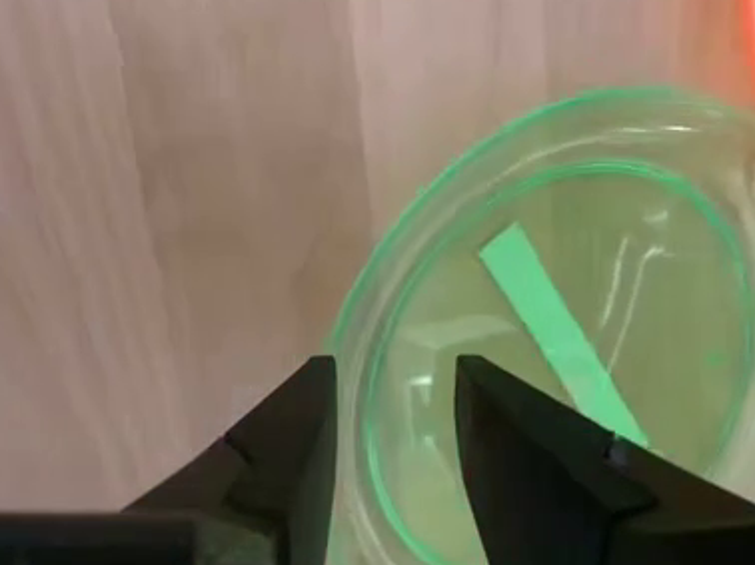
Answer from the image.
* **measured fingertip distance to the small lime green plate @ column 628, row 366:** 10.5 centimeters.
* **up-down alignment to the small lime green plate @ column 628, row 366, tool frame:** 3.4 centimeters down.
